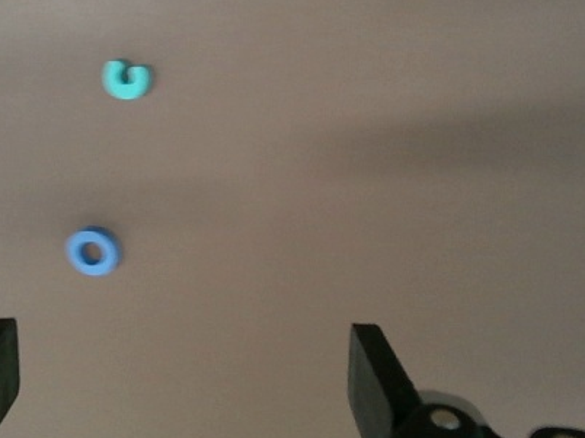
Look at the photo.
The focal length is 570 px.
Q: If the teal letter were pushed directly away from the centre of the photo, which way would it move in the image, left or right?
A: Left.
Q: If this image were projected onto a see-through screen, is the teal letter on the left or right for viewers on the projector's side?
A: Left.
